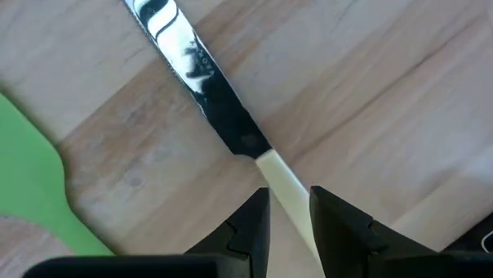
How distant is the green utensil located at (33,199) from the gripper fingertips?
About 0.105 metres

